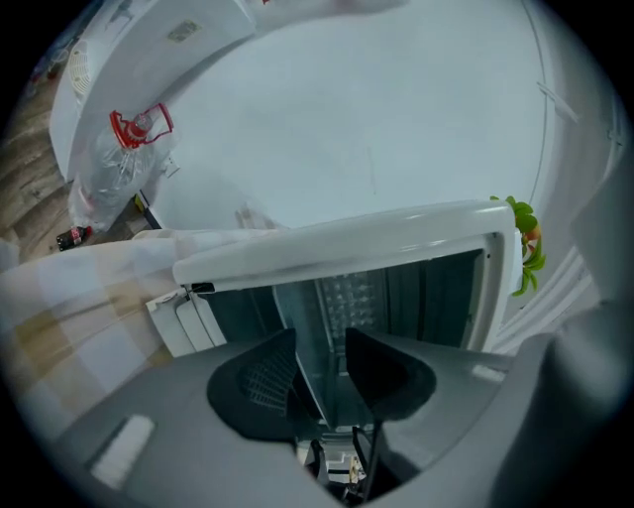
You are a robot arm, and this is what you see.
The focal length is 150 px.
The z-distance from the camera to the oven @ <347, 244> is 69mm.
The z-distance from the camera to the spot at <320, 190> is 463mm.
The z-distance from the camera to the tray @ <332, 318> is 361mm.
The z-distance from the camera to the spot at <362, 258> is 70mm.
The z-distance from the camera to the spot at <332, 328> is 367mm.
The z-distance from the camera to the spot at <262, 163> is 410mm.
